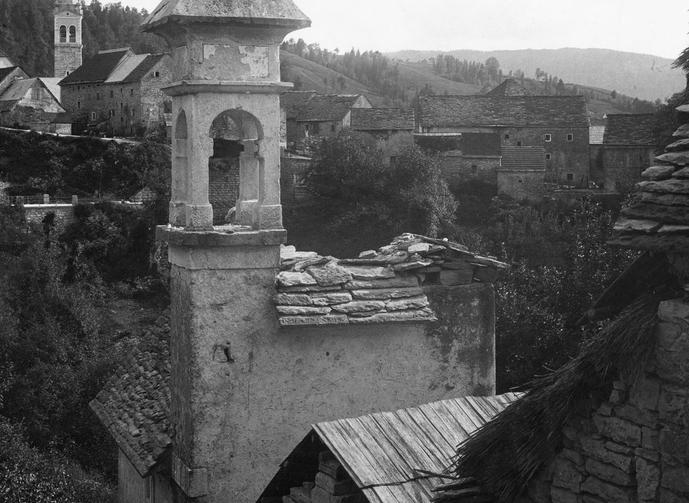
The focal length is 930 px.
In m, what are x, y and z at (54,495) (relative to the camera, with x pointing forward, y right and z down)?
(19.48, -5.92, 5.00)

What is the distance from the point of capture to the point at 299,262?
9941 millimetres

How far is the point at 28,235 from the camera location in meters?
40.8

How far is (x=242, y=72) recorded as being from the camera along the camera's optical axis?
9561mm

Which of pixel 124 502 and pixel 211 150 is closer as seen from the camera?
pixel 211 150

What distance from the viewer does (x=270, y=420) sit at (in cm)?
926

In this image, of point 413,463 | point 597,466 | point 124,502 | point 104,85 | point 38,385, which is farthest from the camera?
point 104,85

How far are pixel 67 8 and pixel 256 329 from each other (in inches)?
2727

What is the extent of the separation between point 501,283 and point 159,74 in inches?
1371

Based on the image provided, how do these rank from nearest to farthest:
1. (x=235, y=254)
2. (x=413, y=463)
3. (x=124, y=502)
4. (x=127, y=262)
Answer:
(x=413, y=463) → (x=235, y=254) → (x=124, y=502) → (x=127, y=262)

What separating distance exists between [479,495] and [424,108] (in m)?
51.9

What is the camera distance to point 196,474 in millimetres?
9029

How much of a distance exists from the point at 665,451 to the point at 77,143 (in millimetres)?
48949

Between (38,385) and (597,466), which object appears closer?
(597,466)

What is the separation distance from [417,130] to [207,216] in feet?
146

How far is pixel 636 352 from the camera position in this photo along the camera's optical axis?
3968 mm

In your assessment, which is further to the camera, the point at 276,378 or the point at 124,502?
the point at 124,502

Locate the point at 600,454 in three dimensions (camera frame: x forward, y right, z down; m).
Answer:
(4.20, 1.16, 0.92)

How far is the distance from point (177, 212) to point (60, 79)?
60.9m

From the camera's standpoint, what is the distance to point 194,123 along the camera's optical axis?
950 centimetres

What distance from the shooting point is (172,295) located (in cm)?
978

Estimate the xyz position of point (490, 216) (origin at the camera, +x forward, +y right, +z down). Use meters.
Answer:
(46.13, 7.30, -1.75)

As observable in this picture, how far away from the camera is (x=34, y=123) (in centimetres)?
5672
